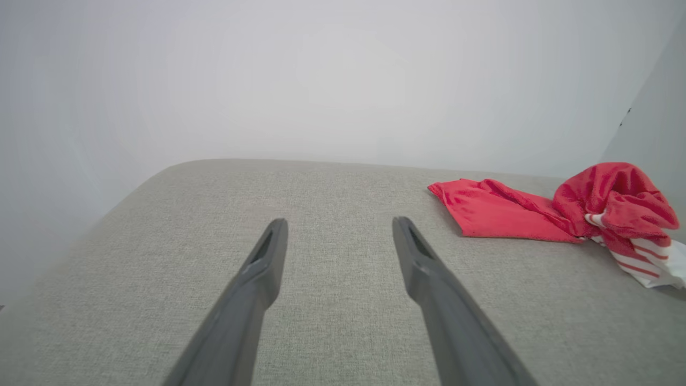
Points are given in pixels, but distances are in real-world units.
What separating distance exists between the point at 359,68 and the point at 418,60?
0.121m

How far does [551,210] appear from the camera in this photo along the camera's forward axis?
0.341 meters

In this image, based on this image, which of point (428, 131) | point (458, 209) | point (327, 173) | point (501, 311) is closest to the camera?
point (501, 311)

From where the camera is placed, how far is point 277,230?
9.4 cm

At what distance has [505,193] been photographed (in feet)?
1.215

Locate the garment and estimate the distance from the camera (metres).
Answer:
(557, 214), 0.332 metres

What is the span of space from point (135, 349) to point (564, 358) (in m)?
0.337

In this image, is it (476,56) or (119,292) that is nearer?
(119,292)

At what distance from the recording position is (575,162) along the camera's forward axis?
691 mm

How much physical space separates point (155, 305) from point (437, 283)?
9.97 inches

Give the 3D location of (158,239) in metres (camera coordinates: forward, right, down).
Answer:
(0.297, -0.207, 0.061)

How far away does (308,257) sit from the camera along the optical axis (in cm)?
27.4

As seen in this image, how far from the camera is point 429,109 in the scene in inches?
23.44

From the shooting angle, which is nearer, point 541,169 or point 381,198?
point 381,198

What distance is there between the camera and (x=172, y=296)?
0.766ft

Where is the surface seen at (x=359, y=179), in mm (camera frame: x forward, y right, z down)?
(420, 29, -10)

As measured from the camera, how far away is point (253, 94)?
1.817 ft

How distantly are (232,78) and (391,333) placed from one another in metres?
0.537
